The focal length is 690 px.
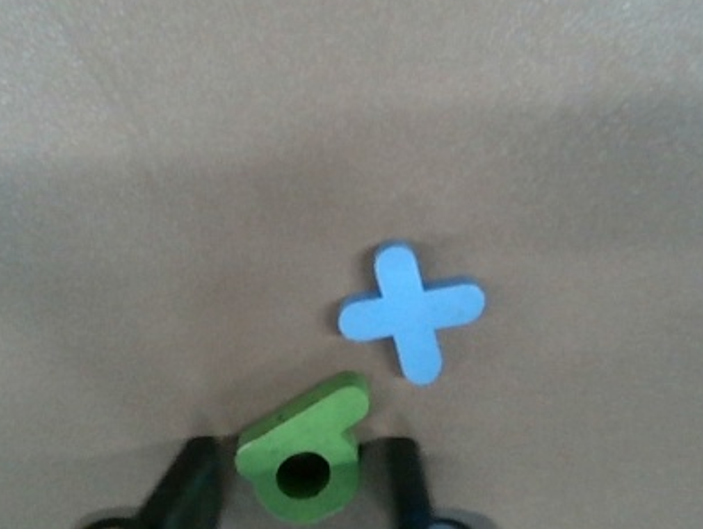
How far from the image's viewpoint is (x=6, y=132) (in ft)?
0.459

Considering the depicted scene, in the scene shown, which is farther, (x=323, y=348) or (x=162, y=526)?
(x=323, y=348)

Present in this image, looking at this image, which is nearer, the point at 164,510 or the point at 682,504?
the point at 164,510

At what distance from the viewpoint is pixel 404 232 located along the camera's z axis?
0.145 metres

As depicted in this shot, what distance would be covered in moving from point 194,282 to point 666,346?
0.338 feet

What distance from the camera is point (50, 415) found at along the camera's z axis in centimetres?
15.3

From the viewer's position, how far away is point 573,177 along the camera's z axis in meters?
0.143

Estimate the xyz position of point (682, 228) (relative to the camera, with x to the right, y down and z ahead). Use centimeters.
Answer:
(7.0, -0.8, 14.6)

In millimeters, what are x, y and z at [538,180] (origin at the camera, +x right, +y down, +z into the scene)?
(39, -17, 143)

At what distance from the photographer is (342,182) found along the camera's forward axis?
14.3 cm

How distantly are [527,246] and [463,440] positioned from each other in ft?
0.150

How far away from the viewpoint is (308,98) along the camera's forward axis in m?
0.139

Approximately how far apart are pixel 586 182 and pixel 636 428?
0.186 ft

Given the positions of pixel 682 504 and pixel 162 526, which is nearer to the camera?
pixel 162 526

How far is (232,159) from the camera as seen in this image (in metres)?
0.142

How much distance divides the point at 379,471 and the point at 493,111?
0.083m

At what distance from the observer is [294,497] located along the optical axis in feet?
0.492
